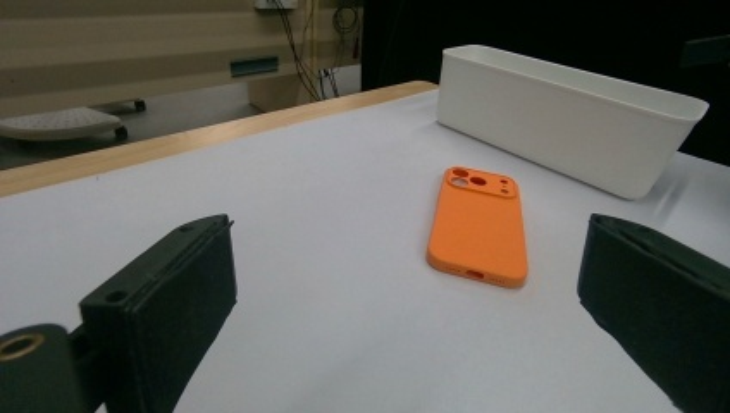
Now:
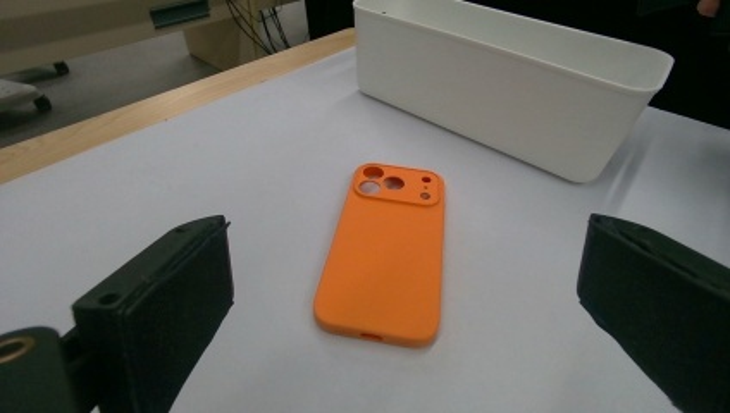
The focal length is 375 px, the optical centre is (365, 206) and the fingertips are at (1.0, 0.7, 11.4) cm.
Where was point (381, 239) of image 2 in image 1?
[474, 214]
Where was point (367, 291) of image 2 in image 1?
[468, 244]
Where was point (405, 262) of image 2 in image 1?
[495, 230]
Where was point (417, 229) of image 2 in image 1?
[501, 211]
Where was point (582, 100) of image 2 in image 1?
[634, 127]
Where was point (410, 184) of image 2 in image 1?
[491, 183]
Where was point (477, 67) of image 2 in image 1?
[546, 101]
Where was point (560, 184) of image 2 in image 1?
[612, 199]
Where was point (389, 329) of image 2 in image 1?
[489, 269]
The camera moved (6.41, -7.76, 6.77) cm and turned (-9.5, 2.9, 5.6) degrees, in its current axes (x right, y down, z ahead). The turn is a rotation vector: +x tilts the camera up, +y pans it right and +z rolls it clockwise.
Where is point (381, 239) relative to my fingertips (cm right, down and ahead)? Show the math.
Match in image 1: (474, 214)
Lens distortion: small
Corrected for the turn = (474, 214) rotated by (9.5, -2.9, -5.6) degrees = (452, 142)
Disparity in y = 142 - 239 = -97 px
Pixels from centre = 142 - 206 = -64 px
Depth = (focal length × move down - pixels from centre × move ahead) / disparity = (375 × (-7.76) - (-64) × 6.77) / (-97) = (-2910 - (-433.28)) / (-97) = -2476.72 / (-97) = 25.5 cm
Right of the camera = (x - centre x) × depth / focal length = (381 - 365) × 25.5 / 375 = 1.1 cm
Down from the camera = (y - centre y) × depth / focal length = (239 - 206) × 25.5 / 375 = 2.2 cm
Offset = (right, down, depth) - fingertips = (1.1, 2.2, 25.5) - (1.0, 0.7, 11.4) = (0.1, 1.5, 14.1) cm
Would closing now pinch that exact spot? no
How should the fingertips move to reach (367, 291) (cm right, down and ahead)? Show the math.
Match in image 1: (468, 244)
Lens distortion: small
Corrected for the turn = (468, 244) rotated by (9.5, -2.9, -5.6) degrees = (448, 172)
Disparity in y = 172 - 291 = -119 px
Pixels from centre = 172 - 206 = -34 px
Depth = (focal length × move down - pixels from centre × move ahead) / disparity = (375 × (-7.76) - (-34) × 6.77) / (-119) = (-2910 - (-230.18)) / (-119) = -2679.82 / (-119) = 22.5 cm
Right of the camera = (x - centre x) × depth / focal length = (367 - 365) × 22.5 / 375 = 0.1 cm
Down from the camera = (y - centre y) × depth / focal length = (291 - 206) × 22.5 / 375 = 5.1 cm
Offset = (right, down, depth) - fingertips = (0.1, 5.1, 22.5) - (1.0, 0.7, 11.4) = (-0.9, 4.4, 11.1) cm
Would closing now pinch that exact spot? no
